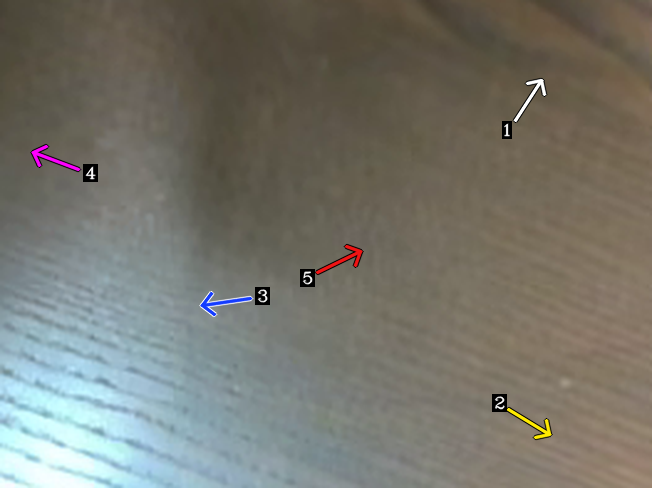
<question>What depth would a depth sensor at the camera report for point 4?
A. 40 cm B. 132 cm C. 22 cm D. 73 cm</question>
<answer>C</answer>
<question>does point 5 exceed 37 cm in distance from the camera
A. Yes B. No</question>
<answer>B</answer>
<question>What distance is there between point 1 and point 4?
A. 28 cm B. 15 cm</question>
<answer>B</answer>
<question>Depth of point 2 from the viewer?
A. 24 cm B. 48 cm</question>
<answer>A</answer>
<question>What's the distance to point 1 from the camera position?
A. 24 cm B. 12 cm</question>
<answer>A</answer>
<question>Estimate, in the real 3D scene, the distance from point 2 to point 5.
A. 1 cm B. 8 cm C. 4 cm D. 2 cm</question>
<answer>B</answer>
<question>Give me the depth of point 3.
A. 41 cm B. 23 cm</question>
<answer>B</answer>
